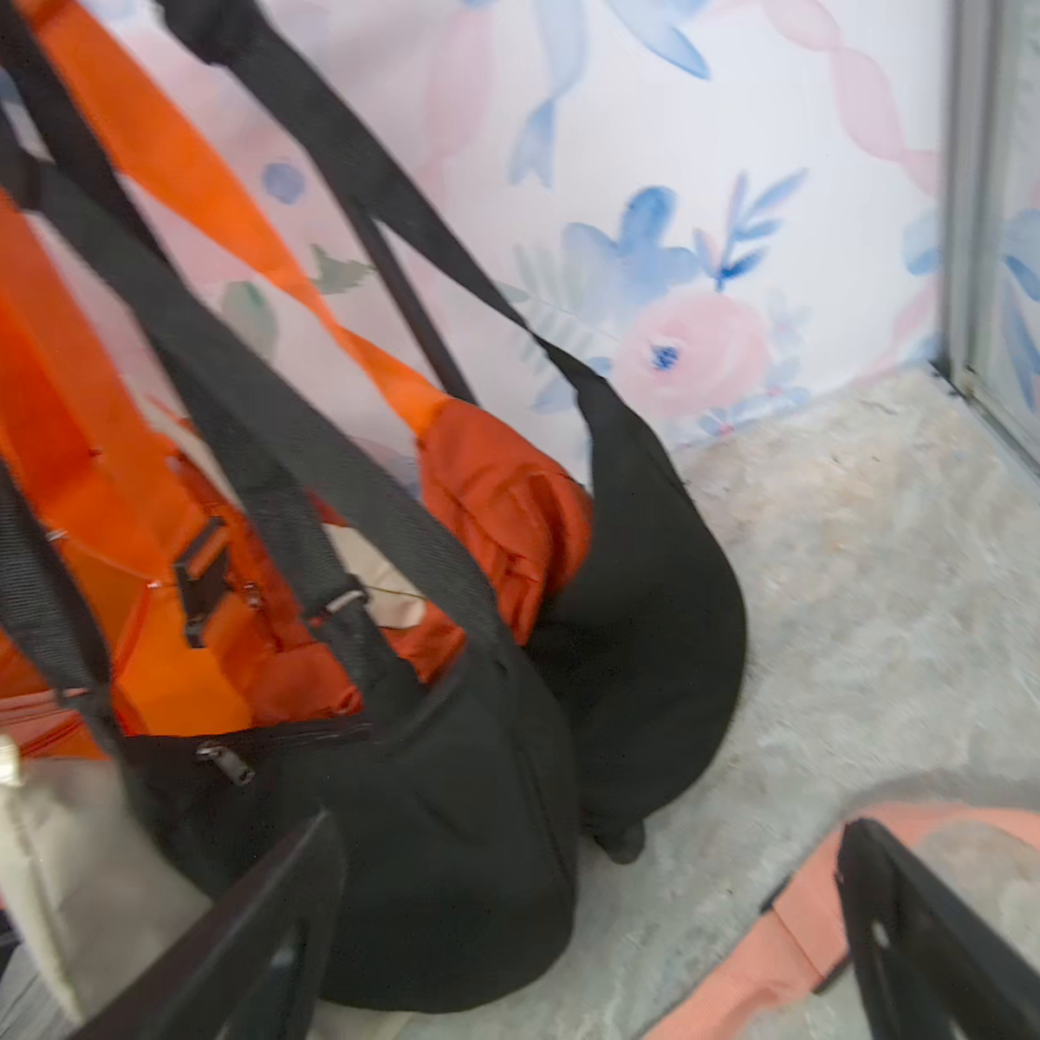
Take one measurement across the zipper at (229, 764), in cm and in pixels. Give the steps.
Actual span ≈ 3.8 cm
Endpoints: (200, 743), (251, 780)
Span in pixels = √((251 - 200)² + (780 - 743)²) = 63 px
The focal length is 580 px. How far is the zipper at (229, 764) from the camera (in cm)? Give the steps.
Depth = focal length × actual span / span in pixels = 580 × 3.8 / 63 = 35.0 cm
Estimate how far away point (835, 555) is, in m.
0.449
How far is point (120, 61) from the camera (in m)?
0.218
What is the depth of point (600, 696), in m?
0.380
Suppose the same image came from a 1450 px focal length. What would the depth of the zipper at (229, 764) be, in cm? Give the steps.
Depth = focal length × actual span / span in pixels = 1450 × 3.8 / 63 = 87.5 cm
